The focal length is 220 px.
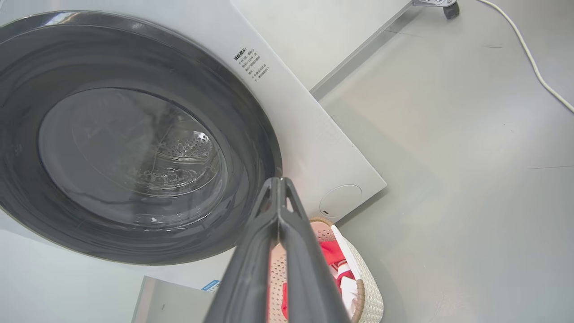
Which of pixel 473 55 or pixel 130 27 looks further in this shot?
pixel 473 55

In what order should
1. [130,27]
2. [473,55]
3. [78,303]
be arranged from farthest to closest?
[78,303]
[473,55]
[130,27]

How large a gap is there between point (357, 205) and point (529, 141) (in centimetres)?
35.6

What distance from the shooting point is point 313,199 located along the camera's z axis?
505mm

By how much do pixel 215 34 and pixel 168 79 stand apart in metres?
0.086

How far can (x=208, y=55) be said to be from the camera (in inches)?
10.63

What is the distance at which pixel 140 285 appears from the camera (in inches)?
43.33

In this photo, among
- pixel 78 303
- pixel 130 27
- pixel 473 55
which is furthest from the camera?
pixel 78 303

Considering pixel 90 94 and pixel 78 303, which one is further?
pixel 78 303

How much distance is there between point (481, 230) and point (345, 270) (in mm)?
257

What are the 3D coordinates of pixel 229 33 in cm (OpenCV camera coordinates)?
(-7.6, -19.5, 29.1)

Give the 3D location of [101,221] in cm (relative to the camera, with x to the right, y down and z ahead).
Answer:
(-37.6, 8.5, 43.7)

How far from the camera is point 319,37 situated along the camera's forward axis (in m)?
0.841

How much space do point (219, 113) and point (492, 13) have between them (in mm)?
882

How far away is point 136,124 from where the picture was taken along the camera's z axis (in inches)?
14.46

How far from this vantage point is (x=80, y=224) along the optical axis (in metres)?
0.417

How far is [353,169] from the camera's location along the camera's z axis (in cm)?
48.0

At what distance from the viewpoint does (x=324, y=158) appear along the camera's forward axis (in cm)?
44.6

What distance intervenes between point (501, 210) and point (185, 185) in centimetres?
61.0

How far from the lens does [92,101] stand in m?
0.313

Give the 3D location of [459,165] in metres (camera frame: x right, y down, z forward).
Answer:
(0.380, -0.032, 0.473)

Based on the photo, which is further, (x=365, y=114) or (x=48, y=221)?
(x=365, y=114)

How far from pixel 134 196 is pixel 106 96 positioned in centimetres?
22.0
